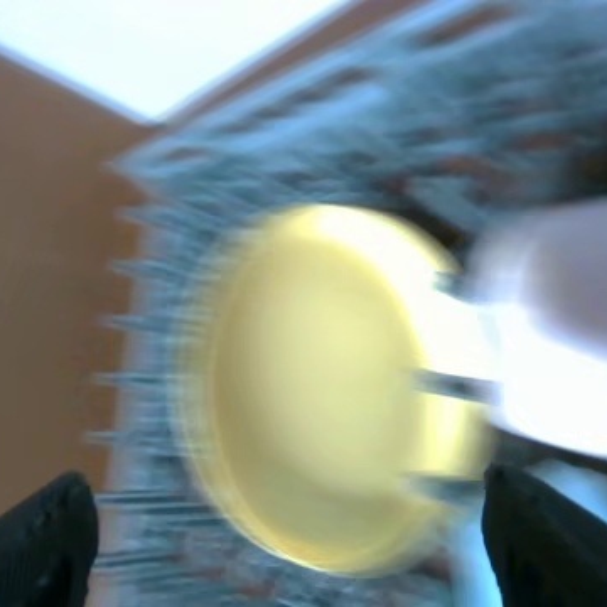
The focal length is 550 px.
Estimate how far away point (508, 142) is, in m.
0.358
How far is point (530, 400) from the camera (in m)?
0.221
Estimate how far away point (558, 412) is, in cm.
21.6
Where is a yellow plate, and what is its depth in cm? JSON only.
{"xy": [314, 424], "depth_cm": 30.9}
